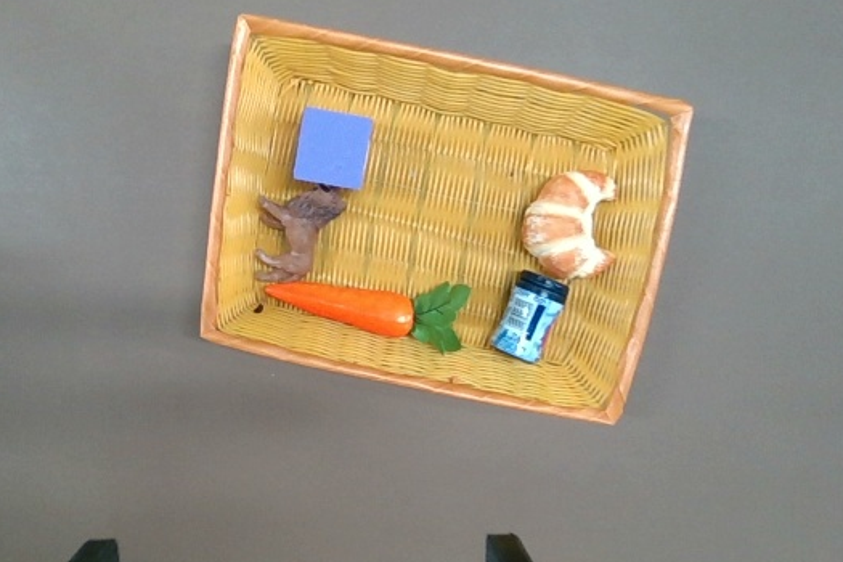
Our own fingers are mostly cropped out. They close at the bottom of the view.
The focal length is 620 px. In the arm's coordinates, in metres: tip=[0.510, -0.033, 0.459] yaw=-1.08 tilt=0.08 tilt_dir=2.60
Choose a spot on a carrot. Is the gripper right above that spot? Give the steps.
Carrot: at (381, 312)
Spot straight below the gripper: (362, 311)
Offset right in the image ≈ 0.018 m
Offset up in the image ≈ 0.000 m
Image right, in the arm's axes = (cos(yaw), sin(yaw)) = (cos(-1.08), sin(-1.08)) = (0.471, -0.882)
Image up, in the arm's axes = (-sin(yaw), cos(yaw)) = (0.882, 0.471)
Move = offset right × image right + offset up × image up = 0.018 × (0.471, -0.882) + 0.000 × (0.882, 0.471) = (0.008, -0.016) m
Target = tip + move = (0.510, -0.033) + (0.008, -0.016) = (0.518, -0.049) m
Distance to move = √(0.008² + (-0.016)²) = 0.018 m
Lined up (within 0.02 m)? 0.018 < 0.02, so yes
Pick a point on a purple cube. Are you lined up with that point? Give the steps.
Purple cube: at (334, 140)
Spot straight below the gripper: (362, 311)
Offset right in the image ≈ -0.021 m
Offset up in the image ≈ 0.151 m
Image right, in the arm's axes = (cos(yaw), sin(yaw)) = (cos(-1.08), sin(-1.08)) = (0.471, -0.882)
Image up, in the arm's axes = (-sin(yaw), cos(yaw)) = (0.882, 0.471)
Move = offset right × image right + offset up × image up = -0.021 × (0.471, -0.882) + 0.151 × (0.882, 0.471) = (0.123, 0.090) m
Target = tip + move = (0.510, -0.033) + (0.123, 0.090) = (0.633, 0.057) m
Distance to move = √(0.123² + 0.090²) = 0.152 m
Lined up (within 0.02 m)? 0.152 ≥ 0.02, so no
